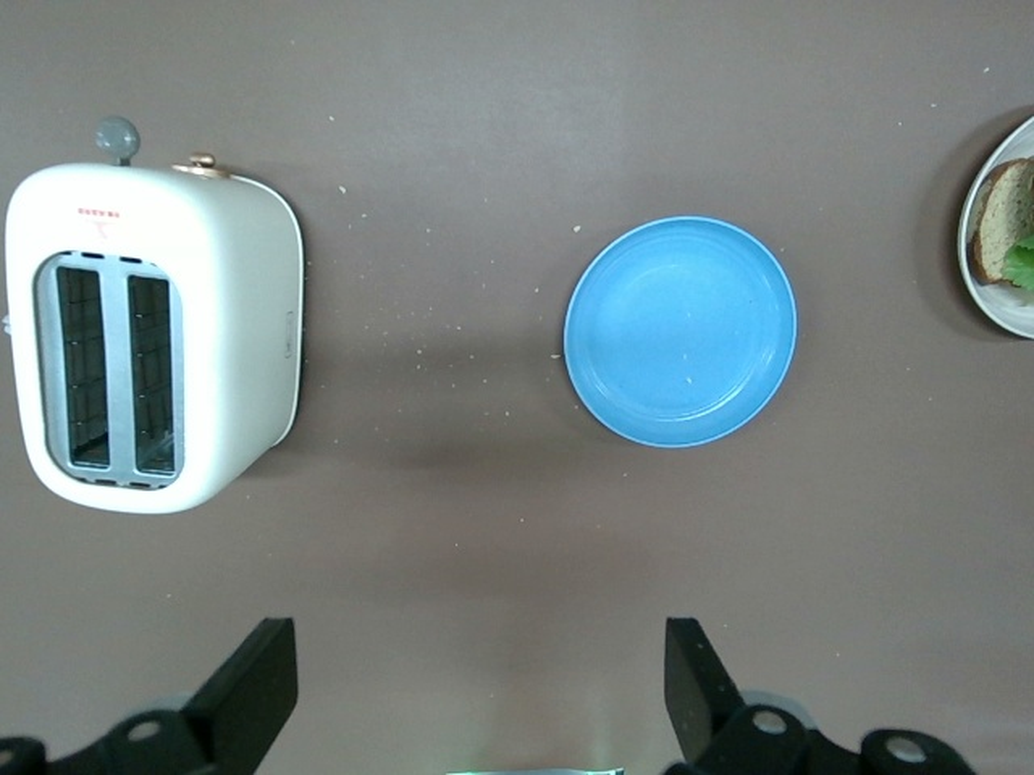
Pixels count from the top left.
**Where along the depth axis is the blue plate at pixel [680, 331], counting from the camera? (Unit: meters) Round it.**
0.55 m.

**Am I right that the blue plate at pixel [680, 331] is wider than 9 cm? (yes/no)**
yes

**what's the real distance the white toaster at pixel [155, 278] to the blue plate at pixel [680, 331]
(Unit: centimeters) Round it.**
I get 40 cm.

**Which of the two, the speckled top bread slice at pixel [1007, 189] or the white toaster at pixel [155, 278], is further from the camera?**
Looks like the speckled top bread slice.

